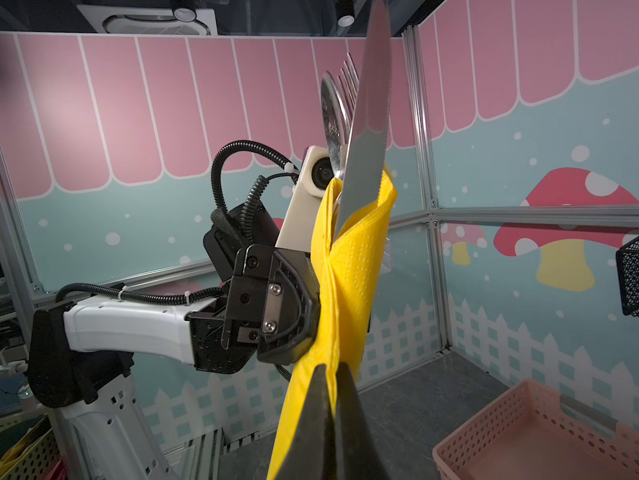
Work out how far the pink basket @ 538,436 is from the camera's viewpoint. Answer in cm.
53 centimeters
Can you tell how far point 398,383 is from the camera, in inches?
30 inches
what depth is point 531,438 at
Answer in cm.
53 centimeters
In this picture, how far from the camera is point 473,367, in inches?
30 inches
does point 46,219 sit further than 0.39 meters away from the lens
yes
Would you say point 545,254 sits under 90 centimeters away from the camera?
yes
